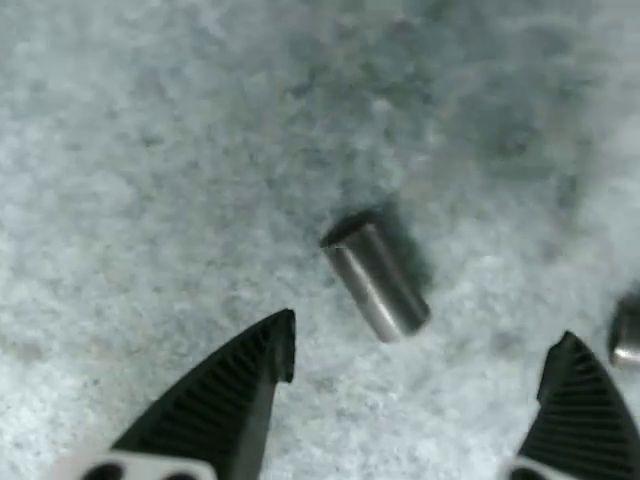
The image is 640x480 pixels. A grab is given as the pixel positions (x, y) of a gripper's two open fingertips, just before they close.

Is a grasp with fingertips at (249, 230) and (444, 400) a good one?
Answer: No

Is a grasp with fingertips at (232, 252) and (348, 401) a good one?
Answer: No

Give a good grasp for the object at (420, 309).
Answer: [[299, 199], [439, 353]]

